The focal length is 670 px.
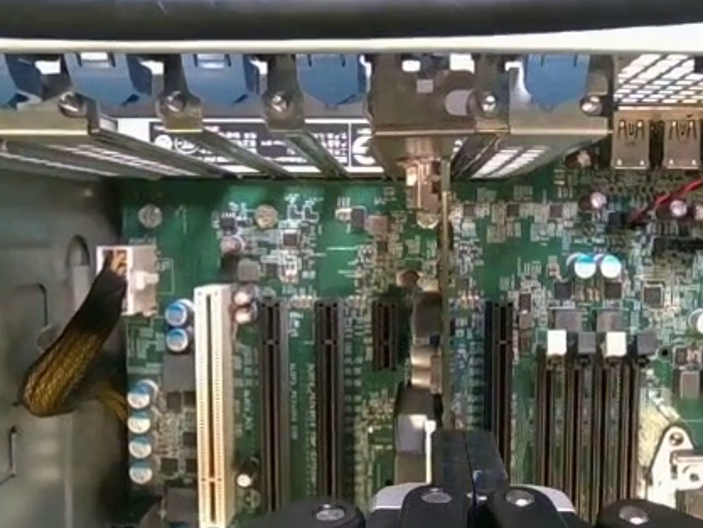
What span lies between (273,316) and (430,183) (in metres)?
0.092

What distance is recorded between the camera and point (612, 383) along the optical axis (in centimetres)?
23.5

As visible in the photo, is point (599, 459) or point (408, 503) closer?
point (408, 503)

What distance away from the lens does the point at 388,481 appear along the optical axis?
0.247m

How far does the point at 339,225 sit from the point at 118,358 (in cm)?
9.5

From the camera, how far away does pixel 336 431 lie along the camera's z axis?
242 millimetres

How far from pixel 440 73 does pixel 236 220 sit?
135mm

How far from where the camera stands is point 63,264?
22.7 centimetres

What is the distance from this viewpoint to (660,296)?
0.236 metres

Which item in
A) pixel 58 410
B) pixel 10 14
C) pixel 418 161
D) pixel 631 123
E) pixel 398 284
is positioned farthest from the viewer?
pixel 398 284

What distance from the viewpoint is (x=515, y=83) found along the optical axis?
129 mm

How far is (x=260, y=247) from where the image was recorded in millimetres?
248

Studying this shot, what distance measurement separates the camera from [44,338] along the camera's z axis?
21.3cm

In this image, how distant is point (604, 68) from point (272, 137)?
7.4 centimetres

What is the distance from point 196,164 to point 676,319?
177 millimetres

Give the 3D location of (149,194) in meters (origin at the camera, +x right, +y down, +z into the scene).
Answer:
(-0.073, -0.025, 0.250)

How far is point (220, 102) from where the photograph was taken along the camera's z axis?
125 millimetres

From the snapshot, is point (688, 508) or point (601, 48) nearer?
point (601, 48)

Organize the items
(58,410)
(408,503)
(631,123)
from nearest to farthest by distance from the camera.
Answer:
(408,503) → (58,410) → (631,123)

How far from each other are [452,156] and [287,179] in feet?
0.303

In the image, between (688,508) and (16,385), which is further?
(688,508)

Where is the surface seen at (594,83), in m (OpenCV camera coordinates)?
(0.048, -0.036, 0.128)

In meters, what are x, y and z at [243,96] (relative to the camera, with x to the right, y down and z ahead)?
(-0.020, -0.031, 0.127)
